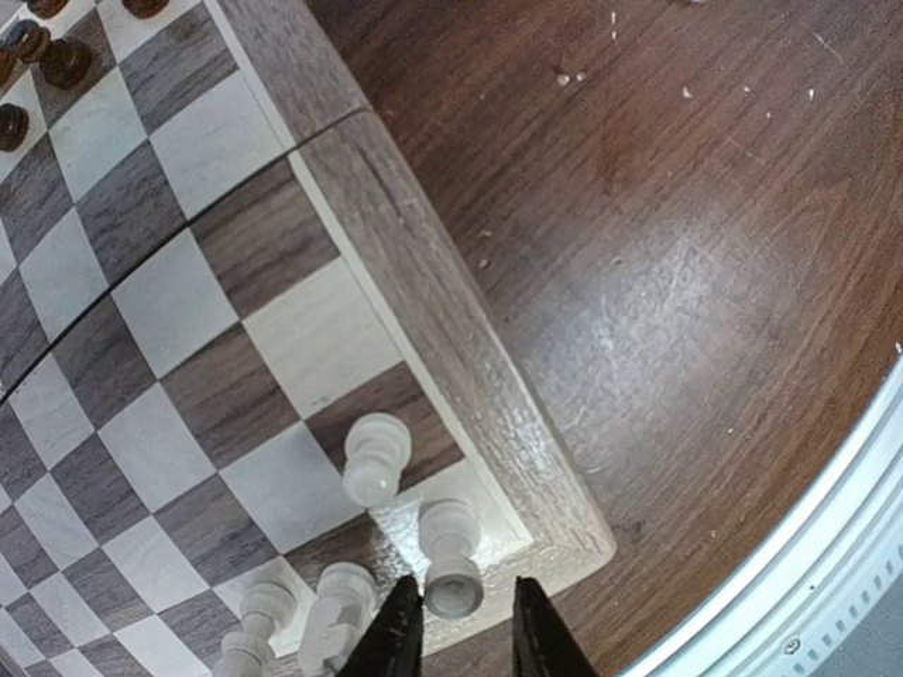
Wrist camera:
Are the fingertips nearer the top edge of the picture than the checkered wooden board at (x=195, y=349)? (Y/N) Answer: N
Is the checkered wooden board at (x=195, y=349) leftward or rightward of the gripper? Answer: left
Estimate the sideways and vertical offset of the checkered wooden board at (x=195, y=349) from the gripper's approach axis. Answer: left 0.071m, then up 0.042m
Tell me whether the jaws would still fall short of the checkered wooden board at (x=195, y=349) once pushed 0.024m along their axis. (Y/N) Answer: Y
